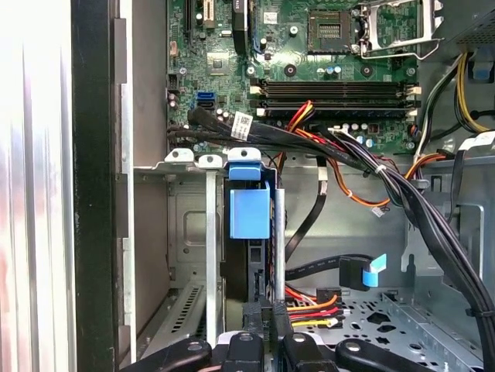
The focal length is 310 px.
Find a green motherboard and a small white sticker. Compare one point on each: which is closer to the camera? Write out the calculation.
Green motherboard: pixel (297, 57), depth ~ 29.8 cm
Small white sticker: pixel (241, 122), depth ~ 22.6 cm
Compare the depths: 22.6 < 29.8
Answer: small white sticker
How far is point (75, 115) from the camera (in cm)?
14.5
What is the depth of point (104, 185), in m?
0.146
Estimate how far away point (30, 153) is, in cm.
31.9
